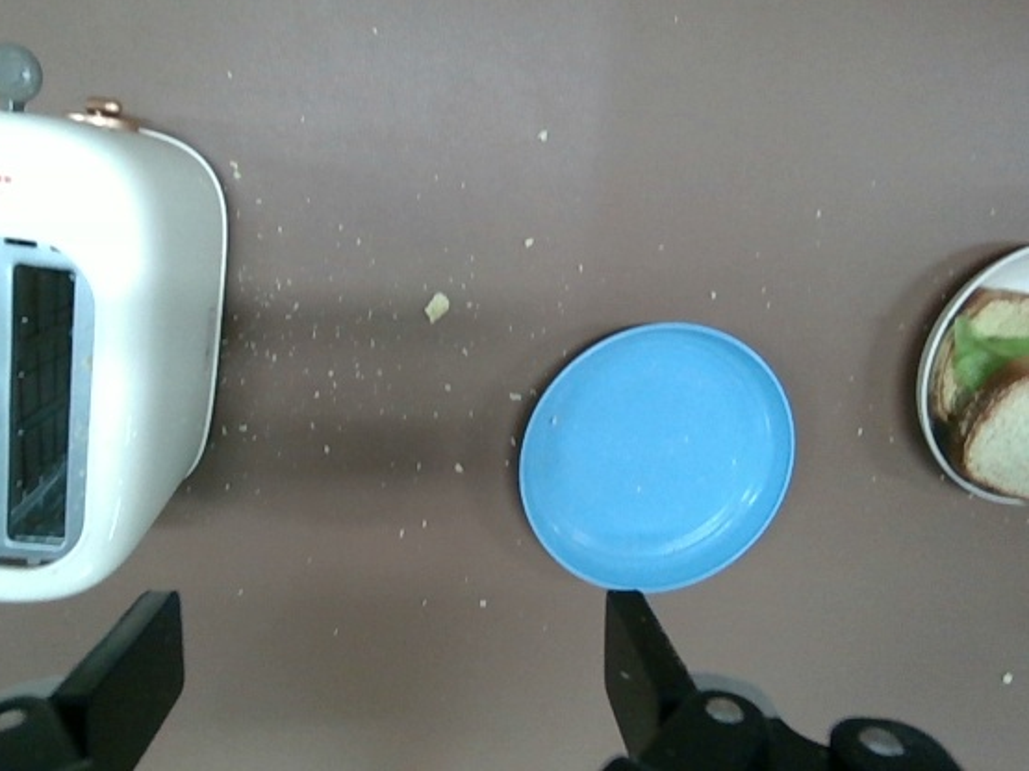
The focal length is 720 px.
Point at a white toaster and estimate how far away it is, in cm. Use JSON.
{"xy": [34, 260], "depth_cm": 30.1}
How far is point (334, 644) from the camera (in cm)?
52.7
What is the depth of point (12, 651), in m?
0.504
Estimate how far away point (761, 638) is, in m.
0.564
